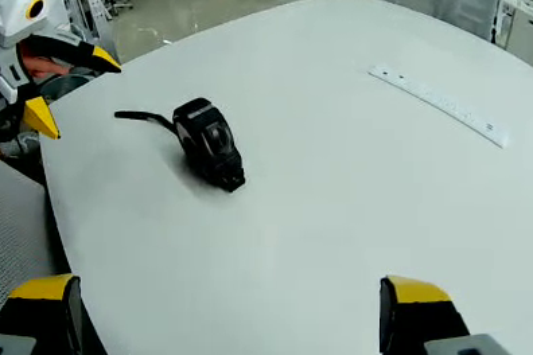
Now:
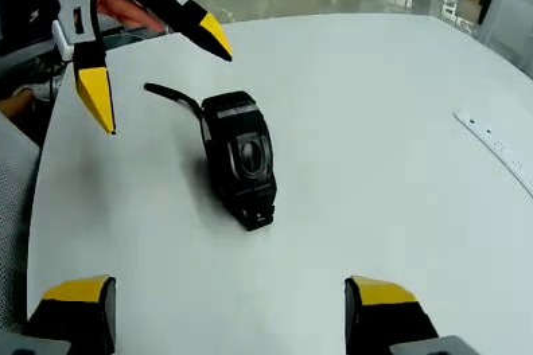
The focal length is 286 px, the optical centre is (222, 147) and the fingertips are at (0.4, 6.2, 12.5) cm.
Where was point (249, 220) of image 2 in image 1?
[229, 184]
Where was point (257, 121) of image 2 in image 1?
[216, 114]
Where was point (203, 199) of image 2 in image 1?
[191, 181]
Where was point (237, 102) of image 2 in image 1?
[199, 106]
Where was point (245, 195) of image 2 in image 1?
[221, 167]
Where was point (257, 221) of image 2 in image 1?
[235, 182]
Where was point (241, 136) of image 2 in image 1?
[209, 126]
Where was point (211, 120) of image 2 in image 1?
[185, 122]
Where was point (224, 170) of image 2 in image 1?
[202, 153]
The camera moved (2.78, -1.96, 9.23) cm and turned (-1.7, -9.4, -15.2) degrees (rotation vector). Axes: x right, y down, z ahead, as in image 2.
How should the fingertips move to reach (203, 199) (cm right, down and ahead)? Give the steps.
Same point in image 1: (191, 181)
Lens distortion: small
Without the rotation = (191, 181) rotated by (1.7, 9.4, 15.2) degrees = (231, 169)
Parallax in y = 169 - 199 = -30 px
Pixels from centre = 169 - 147 = 22 px
Depth = (focal length * move down - pixels from centre * move ahead) / parallax = (286 * (-1.96) - 22 * 9.23) / (-30) = (-560.56 - 203.06) / (-30) = -763.62 / (-30) = 25.5 cm
Right of the camera = (x - centre x) * depth / focal length = (203 - 222) * 25.5 / 286 = -1.7 cm
Down from the camera = (y - centre y) * depth / focal length = (199 - 147) * 25.5 / 286 = 4.6 cm
From the fingertips = (right, down, depth) - fingertips = (-1.7, 4.6, 25.5) - (0.4, 6.2, 12.5) = (-2.1, -1.6, 13.0) cm
Is that point where the fingertips would close? no
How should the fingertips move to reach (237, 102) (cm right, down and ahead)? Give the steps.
Same point in image 1: (199, 106)
Lens distortion: small
Without the rotation = (199, 106) rotated by (1.7, 9.4, 15.2) degrees = (258, 99)
Parallax in x = 258 - 237 = 21 px
Pixels from centre = 258 - 222 = 36 px
Depth = (focal length * move right - pixels from centre * move ahead) / parallax = (286 * 2.78 - 36 * 9.23) / 21 = (795.08 - 332.28) / 21 = 462.8 / 21 = 22.0 cm
Right of the camera = (x - centre x) * depth / focal length = (237 - 222) * 22.0 / 286 = 1.2 cm
Down from the camera = (y - centre y) * depth / focal length = (102 - 147) * 22.0 / 286 = -3.5 cm
From the fingertips = (right, down, depth) - fingertips = (1.2, -3.5, 22.0) - (0.4, 6.2, 12.5) = (0.8, -9.7, 9.5) cm
Is that point where the fingertips would close? no
